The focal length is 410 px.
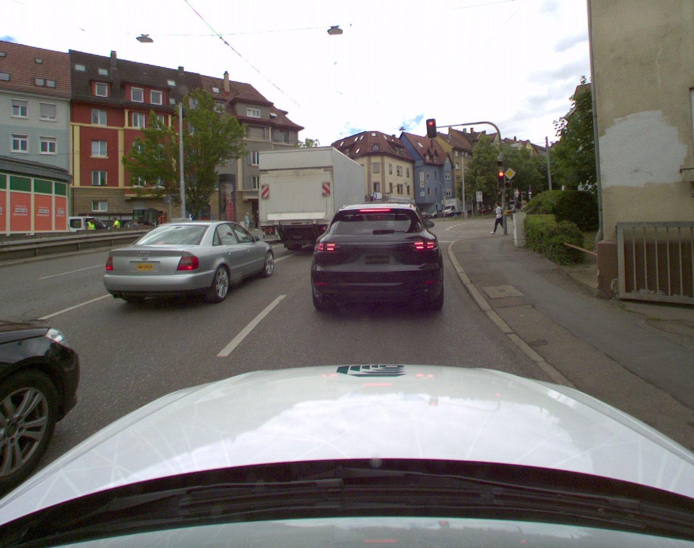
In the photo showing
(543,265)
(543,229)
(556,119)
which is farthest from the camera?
(556,119)

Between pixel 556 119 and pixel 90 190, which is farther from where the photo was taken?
pixel 90 190

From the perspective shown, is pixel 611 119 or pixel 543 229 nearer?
pixel 611 119

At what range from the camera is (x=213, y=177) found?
98.4 feet

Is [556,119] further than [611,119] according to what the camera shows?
Yes

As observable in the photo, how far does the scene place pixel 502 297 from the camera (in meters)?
6.51

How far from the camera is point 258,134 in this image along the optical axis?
5339 cm

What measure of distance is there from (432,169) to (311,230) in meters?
68.2

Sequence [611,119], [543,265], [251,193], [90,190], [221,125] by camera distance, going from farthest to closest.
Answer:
[251,193], [90,190], [221,125], [543,265], [611,119]

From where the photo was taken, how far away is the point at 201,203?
30280mm

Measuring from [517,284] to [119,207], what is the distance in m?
48.1

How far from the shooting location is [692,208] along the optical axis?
17.9 feet

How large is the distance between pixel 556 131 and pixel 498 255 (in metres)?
7.88

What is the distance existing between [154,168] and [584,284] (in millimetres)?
28455

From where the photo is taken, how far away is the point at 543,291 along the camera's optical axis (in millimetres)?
6656

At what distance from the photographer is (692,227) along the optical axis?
18.0 ft

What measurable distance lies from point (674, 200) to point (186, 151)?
104 ft

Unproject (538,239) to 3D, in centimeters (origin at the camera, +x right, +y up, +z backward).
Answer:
(487, 89, -1023)

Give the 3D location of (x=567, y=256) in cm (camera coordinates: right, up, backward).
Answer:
(457, 38, -835)

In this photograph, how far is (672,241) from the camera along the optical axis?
5604 mm

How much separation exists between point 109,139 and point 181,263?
46.8m

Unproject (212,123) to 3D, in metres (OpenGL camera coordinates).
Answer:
(-9.15, 10.20, -27.39)

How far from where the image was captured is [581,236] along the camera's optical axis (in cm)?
873
